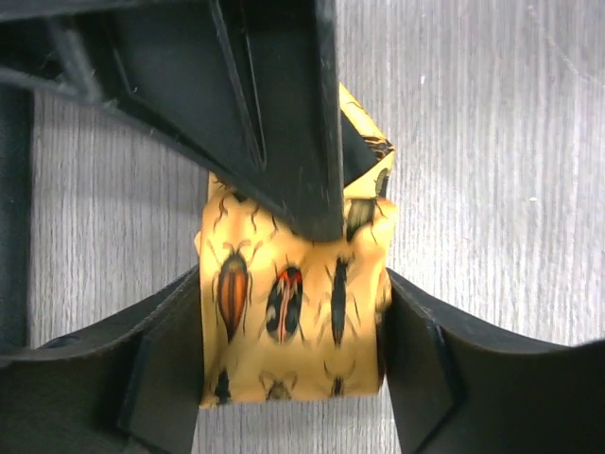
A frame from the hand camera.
Prompt: Next, the distance between pixel (382, 24) and the point at (288, 303). Use inches.
Response: It comes to 5.1 in.

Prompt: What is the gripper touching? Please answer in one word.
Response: Fabric

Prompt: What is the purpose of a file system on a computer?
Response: A file system organises how data is stored on and retrieved from a storage device.

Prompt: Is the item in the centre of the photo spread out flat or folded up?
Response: It is folded up into a compact bundle.

Prompt: Looking at this photo, is pixel (382, 24) or the point at (288, 303) farther from where the picture was taken?
Response: Pixel (382, 24), I'd say.

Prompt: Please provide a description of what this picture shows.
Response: The picture shows dark gripper parts around a folded yellow-orange fabric item with dark markings, on a grey surface with a fine grain.

Prompt: Measure the straight-line distance from pixel (584, 25) to pixel (407, 179). Use inches.
Response: roughly 4.2 in

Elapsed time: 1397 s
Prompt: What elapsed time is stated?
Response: 1397 s

Prompt: How far does the camera sit from pixel (584, 25), in inches?
Response: Roughly 6.5 in from the viewpoint.

